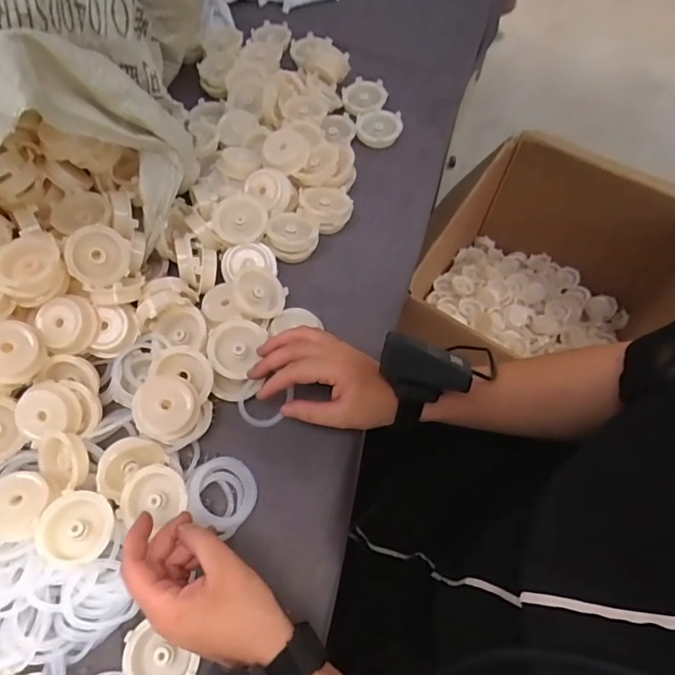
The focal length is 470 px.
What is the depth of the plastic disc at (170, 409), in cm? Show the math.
Edge pixels: (131, 409), (200, 409)
Real size ≈ 5.8 cm
Apparent size = 200 − 131 = 69 px
Distance from the camera = focal length × real size / apparent size = 470 × 5.8 / 69 = 39.5 cm
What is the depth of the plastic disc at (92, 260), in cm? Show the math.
Edge pixels: (63, 256), (130, 256)
Real size ≈ 6.1 cm
Apparent size = 130 − 63 = 67 px
Distance from the camera = focal length × real size / apparent size = 470 × 6.1 / 67 = 42.8 cm
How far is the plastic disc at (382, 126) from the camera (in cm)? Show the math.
Edge pixels: (355, 129), (402, 129)
Real size ≈ 5.7 cm
Apparent size = 402 − 355 = 47 px
Distance from the camera = focal length × real size / apparent size = 470 × 5.7 / 47 = 57.0 cm
